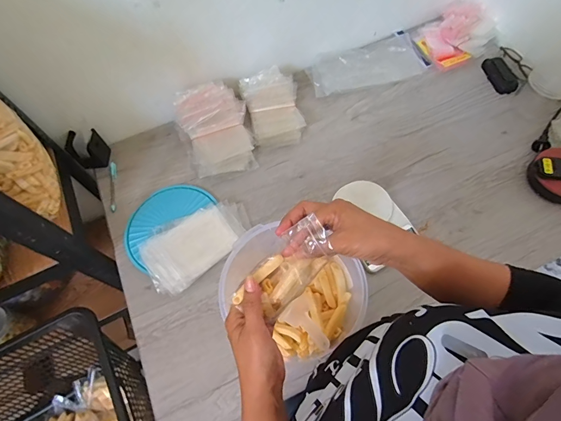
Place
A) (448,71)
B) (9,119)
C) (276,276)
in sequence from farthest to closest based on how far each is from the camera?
1. (448,71)
2. (9,119)
3. (276,276)

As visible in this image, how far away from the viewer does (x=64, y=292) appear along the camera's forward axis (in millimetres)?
978

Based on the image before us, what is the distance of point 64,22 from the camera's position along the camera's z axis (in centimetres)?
64.6

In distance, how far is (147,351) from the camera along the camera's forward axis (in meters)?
0.657

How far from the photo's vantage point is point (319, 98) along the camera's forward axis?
87.8cm

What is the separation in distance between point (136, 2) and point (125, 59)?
0.115m

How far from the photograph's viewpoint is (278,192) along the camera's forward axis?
79.0 centimetres

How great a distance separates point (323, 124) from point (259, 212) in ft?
0.902

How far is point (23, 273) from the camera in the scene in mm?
642

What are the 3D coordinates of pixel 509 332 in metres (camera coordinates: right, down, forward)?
(0.170, 0.090, 0.257)

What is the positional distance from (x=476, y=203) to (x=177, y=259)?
0.637 m

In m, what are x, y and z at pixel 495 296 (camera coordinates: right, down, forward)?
(0.236, 0.094, 0.379)

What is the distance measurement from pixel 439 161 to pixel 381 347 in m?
0.614

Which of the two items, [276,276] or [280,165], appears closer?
[276,276]

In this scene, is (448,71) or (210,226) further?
(448,71)

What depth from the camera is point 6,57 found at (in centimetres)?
67.0

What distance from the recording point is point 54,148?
748 millimetres

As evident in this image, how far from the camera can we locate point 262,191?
0.792 metres

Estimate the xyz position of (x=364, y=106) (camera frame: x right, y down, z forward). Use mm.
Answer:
(211, -262, 871)

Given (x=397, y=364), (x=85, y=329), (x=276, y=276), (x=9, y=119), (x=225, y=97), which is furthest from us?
(x=225, y=97)

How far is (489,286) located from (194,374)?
0.510 metres

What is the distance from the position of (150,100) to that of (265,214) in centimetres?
37.7

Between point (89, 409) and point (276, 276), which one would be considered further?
point (89, 409)
